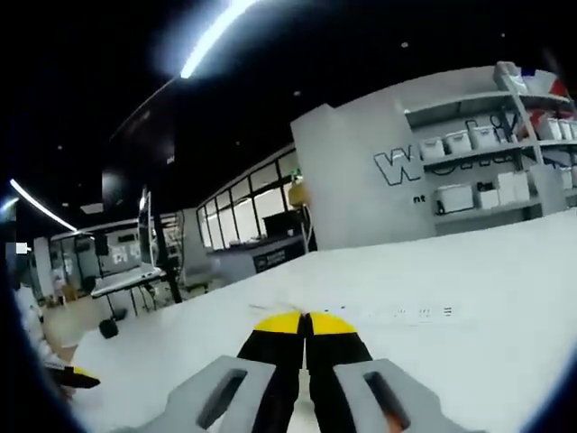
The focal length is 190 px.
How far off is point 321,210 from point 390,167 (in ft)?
3.989

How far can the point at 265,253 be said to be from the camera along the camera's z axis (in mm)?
2324

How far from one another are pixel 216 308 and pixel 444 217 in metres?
2.044

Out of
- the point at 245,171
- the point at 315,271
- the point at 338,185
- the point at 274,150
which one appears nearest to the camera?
the point at 315,271

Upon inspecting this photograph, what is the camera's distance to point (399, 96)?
6.420 feet

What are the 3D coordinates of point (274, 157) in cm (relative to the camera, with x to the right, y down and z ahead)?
(-58.1, -152.2, 406.5)

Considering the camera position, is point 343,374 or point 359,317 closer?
point 343,374

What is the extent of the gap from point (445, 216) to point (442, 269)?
1.641m

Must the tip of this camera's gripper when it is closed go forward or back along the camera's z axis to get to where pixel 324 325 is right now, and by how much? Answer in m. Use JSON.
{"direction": "back", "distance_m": 0.038}

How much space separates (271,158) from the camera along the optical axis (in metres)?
4.112

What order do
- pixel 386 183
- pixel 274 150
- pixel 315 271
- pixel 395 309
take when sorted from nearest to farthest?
1. pixel 395 309
2. pixel 315 271
3. pixel 386 183
4. pixel 274 150

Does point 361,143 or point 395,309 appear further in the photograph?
point 361,143

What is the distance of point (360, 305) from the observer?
13.54 inches

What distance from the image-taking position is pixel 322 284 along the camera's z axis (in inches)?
20.46

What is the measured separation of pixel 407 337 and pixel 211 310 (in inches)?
18.76

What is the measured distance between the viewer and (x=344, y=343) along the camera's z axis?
7.1 centimetres

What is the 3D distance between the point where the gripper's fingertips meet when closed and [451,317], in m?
0.240

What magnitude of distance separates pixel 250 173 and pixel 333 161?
2.652 metres

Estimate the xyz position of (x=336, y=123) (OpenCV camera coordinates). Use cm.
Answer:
(55.2, -155.3, 256.5)

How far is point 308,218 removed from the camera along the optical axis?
9.000 feet

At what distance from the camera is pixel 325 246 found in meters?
2.919

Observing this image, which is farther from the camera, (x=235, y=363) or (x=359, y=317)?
(x=359, y=317)

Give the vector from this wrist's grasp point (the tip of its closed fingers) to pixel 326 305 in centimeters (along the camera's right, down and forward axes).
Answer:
(4.6, 11.7, 25.5)

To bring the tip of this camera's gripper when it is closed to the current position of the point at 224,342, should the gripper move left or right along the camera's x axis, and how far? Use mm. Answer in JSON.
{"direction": "left", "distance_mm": 154}

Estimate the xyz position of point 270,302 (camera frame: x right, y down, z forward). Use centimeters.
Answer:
(-7.6, 20.0, 46.0)

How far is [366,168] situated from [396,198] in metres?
1.619

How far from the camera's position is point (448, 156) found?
136.6 centimetres
